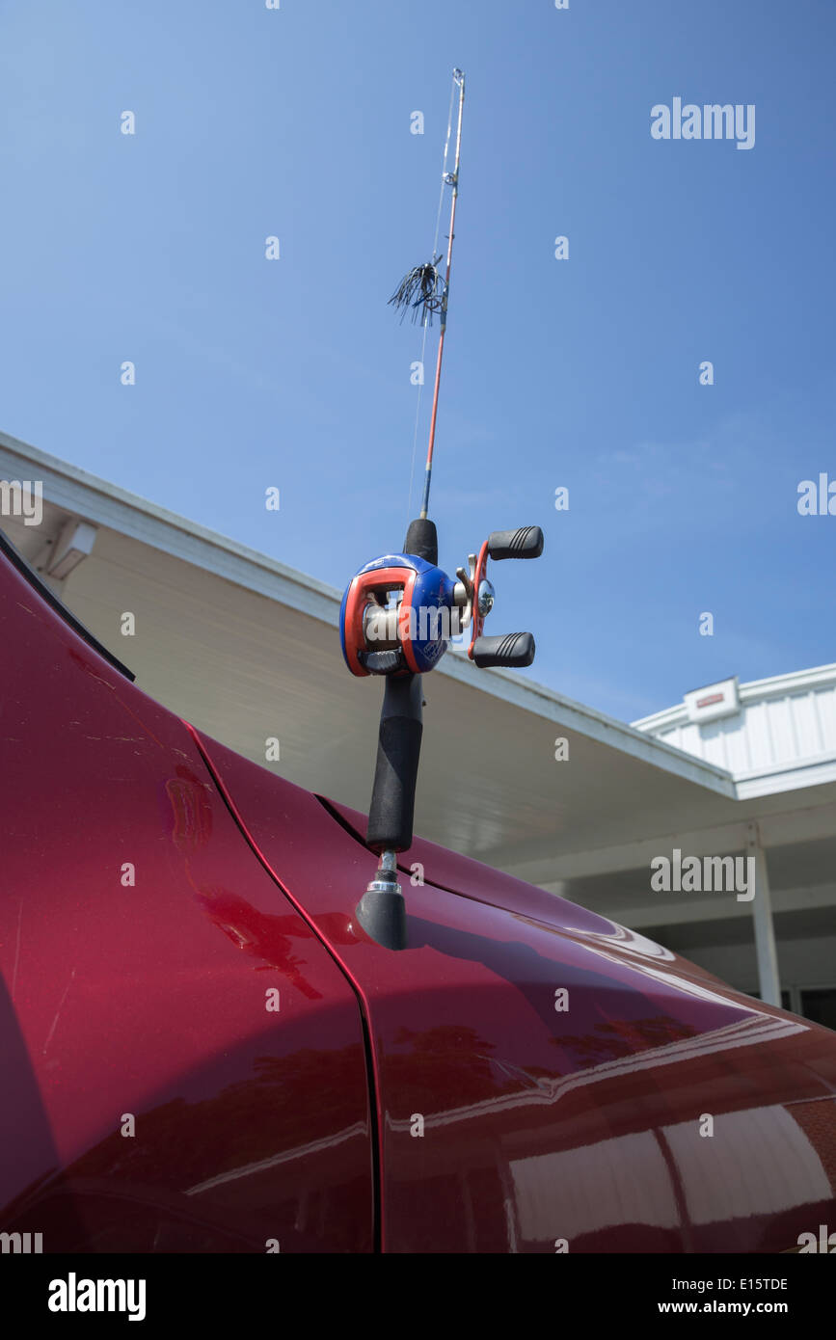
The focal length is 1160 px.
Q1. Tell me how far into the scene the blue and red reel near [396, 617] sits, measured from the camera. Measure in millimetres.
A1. Somewhere near 696 millimetres.

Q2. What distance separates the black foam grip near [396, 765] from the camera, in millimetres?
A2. About 687 millimetres.

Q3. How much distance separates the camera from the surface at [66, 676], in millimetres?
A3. Estimated at 619 millimetres.

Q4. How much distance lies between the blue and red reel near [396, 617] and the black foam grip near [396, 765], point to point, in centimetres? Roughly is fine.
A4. approx 9 centimetres

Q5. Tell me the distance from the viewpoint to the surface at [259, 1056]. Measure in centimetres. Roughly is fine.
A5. Its depth is about 53 centimetres.

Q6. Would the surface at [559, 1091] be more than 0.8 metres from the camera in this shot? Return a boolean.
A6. False

